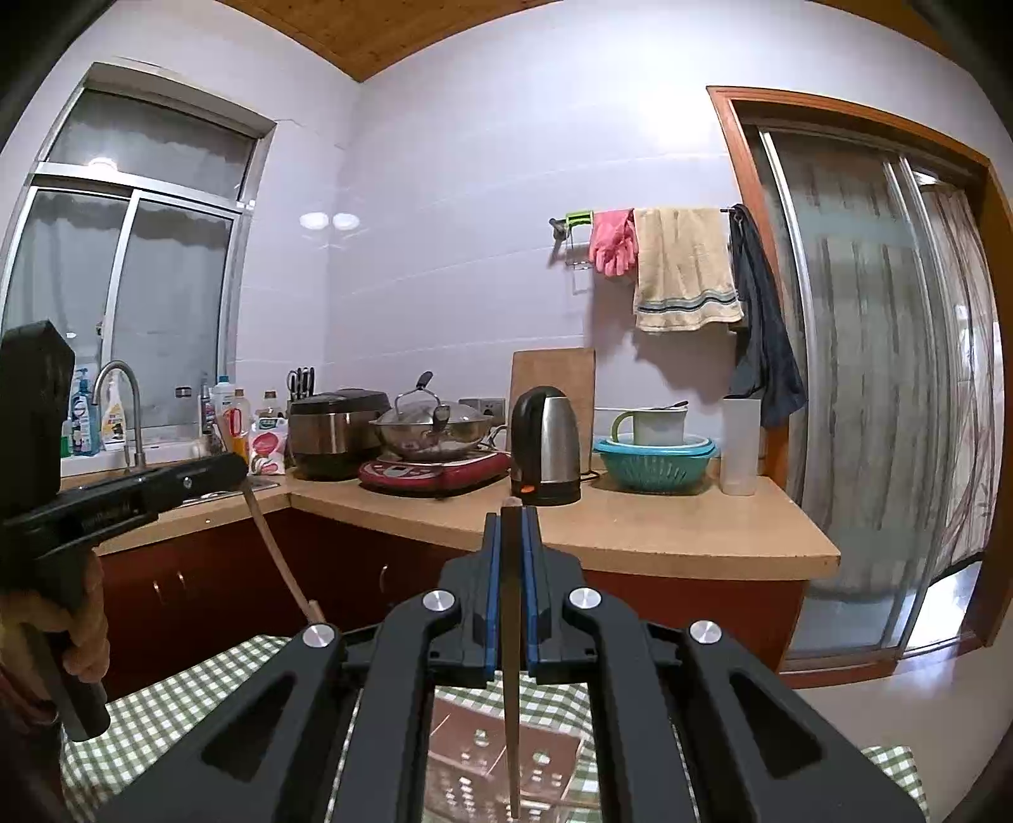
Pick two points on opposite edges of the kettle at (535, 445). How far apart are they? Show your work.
Actual size ≈ 13.7 cm
Opposite edges: (511, 446), (579, 445)
Apparent size = sqrt((579 - 511)^2 + (446 - 445)^2) = 68 px
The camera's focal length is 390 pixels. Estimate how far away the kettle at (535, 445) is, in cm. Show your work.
Distance from the camera = focal length * actual size / apparent size = 390 * 13.7 / 68 = 78.6 cm
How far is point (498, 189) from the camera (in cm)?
118.2
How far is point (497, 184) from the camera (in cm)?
118.1
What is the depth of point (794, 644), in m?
1.048
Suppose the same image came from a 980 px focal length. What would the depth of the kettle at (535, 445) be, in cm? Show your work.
Distance from the camera = focal length * actual size / apparent size = 980 * 13.7 / 68 = 197.4 cm
